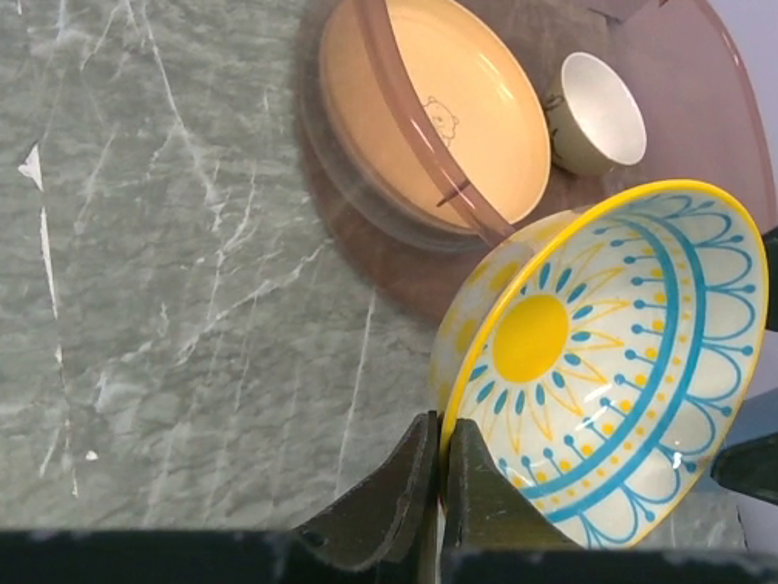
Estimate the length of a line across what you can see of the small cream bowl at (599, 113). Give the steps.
True span ~ 11.8 cm
Opposite edges: (583, 52), (605, 172)
Span in the image = sqrt((605 - 583)**2 + (172 - 52)**2) = 122 px
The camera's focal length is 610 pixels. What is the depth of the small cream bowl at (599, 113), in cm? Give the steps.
Distance = focal length * true span / span in the image = 610 * 11.8 / 122 = 59.0 cm
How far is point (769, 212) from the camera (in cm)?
53.0
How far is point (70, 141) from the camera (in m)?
0.343
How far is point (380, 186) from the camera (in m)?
0.404
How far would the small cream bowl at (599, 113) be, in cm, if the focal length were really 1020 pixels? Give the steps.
Distance = focal length * true span / span in the image = 1020 * 11.8 / 122 = 98.7 cm
